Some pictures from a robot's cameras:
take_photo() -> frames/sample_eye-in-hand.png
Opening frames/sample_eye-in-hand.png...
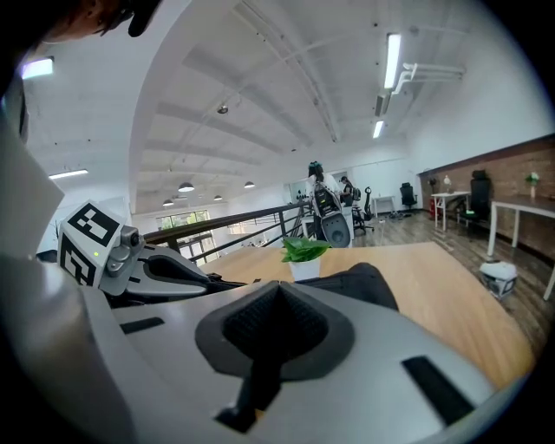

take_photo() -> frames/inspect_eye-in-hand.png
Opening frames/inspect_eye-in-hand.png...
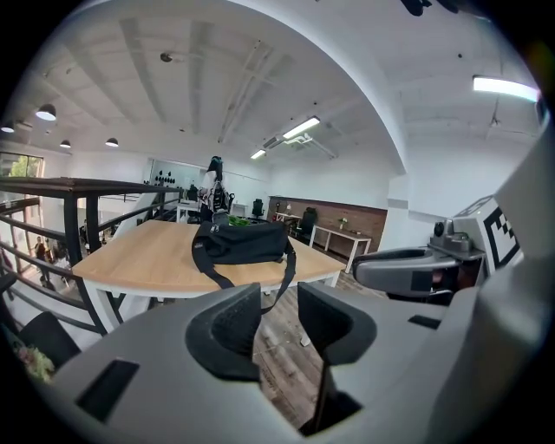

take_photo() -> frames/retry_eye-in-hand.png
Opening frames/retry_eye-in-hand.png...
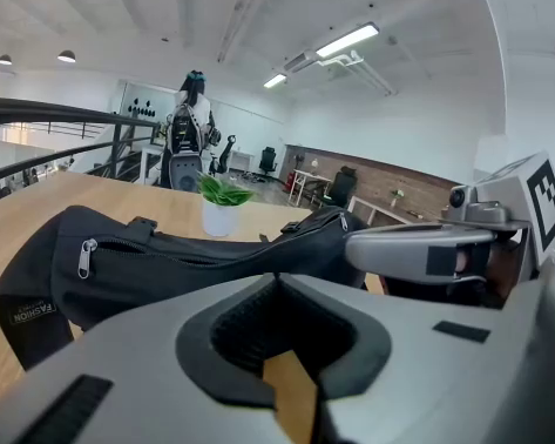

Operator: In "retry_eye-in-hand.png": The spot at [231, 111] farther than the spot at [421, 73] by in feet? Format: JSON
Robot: {"result_ft": 10.1}
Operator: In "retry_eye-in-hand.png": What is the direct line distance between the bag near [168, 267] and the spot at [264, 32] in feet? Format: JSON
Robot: {"result_ft": 14.9}
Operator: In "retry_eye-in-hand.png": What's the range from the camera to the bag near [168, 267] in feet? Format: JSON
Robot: {"result_ft": 0.5}
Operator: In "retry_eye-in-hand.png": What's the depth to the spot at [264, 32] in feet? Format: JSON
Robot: {"result_ft": 7.9}
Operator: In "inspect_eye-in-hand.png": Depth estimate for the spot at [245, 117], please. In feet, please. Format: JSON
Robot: {"result_ft": 10.8}
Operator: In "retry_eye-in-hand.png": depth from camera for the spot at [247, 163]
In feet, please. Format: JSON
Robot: {"result_ft": 18.9}
